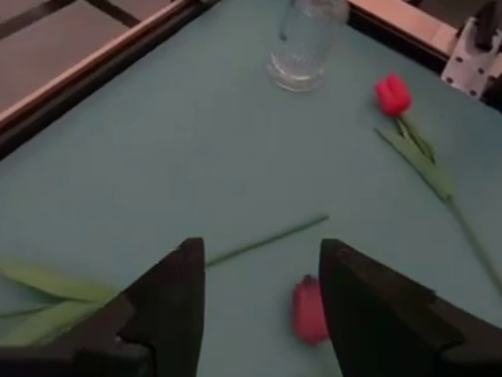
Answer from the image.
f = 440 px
So which is further, the dark red artificial tulip near (310,323) or the bloom near (394,99)? the bloom
How wide is the bloom near (394,99), for grasping purposes? No need to be exact. 0.03 metres
How long would a straight line from the bloom near (394,99) to the dark red artificial tulip near (310,323) be? No need to be exact. 0.28 metres
